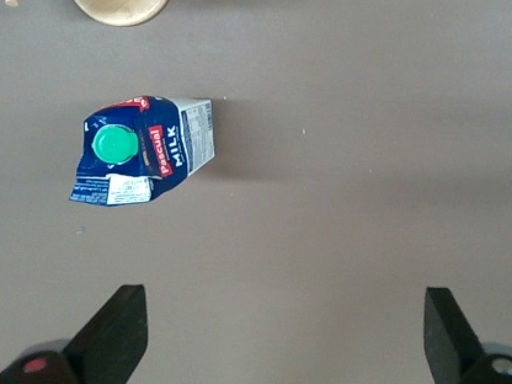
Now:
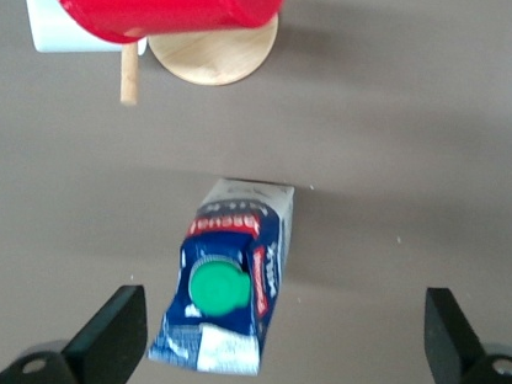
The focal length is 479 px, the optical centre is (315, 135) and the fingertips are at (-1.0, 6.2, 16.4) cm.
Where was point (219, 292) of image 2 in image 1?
[116, 147]
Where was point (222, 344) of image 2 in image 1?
[123, 184]
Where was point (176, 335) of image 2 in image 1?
[89, 181]
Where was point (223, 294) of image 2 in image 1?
[119, 149]
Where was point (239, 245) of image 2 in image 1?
[130, 115]
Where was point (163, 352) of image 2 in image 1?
[81, 194]
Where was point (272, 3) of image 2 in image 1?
out of view
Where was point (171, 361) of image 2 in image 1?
[87, 199]
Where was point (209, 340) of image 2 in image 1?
[114, 183]
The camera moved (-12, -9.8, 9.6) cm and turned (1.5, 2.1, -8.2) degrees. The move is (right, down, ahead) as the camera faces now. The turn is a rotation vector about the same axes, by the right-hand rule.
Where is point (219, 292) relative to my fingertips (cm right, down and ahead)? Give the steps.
Match in image 1: (116, 147)
Lens distortion: small
Corrected for the turn = (116, 147) rotated by (-1.5, -2.1, 8.2) degrees = (95, 130)
Parallax in y = 130 - 292 = -162 px
Pixels from centre = 130 - 135 = -5 px
Depth = (focal length * move down - pixels from centre * move ahead) / parallax = (479 * (-9.8) - (-5) * 9.6) / (-162) = (-4694.2 - (-48)) / (-162) = -4646.2 / (-162) = 28.7 cm
Right of the camera = (x - centre x) * depth / focal length = (219 - 315) * 28.7 / 479 = -5.8 cm
Down from the camera = (y - centre y) * depth / focal length = (292 - 135) * 28.7 / 479 = 9.4 cm
Offset = (right, down, depth) - fingertips = (-5.8, 9.4, 28.7) - (-1.0, 6.2, 16.4) = (-4.8, 3.2, 12.3) cm
Between the fingers? no
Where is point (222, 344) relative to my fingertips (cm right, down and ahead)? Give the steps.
Match in image 1: (123, 184)
Lens distortion: small
Corrected for the turn = (123, 184) rotated by (-1.5, -2.1, 8.2) degrees = (96, 168)
Parallax in y = 168 - 344 = -176 px
Pixels from centre = 168 - 135 = 33 px
Depth = (focal length * move down - pixels from centre * move ahead) / parallax = (479 * (-9.8) - 33 * 9.6) / (-176) = (-4694.2 - 316.8) / (-176) = -5011 / (-176) = 28.5 cm
Right of the camera = (x - centre x) * depth / focal length = (222 - 315) * 28.5 / 479 = -5.5 cm
Down from the camera = (y - centre y) * depth / focal length = (344 - 135) * 28.5 / 479 = 12.4 cm
Offset = (right, down, depth) - fingertips = (-5.5, 12.4, 28.5) - (-1.0, 6.2, 16.4) = (-4.5, 6.2, 12.1) cm
Between the fingers? no
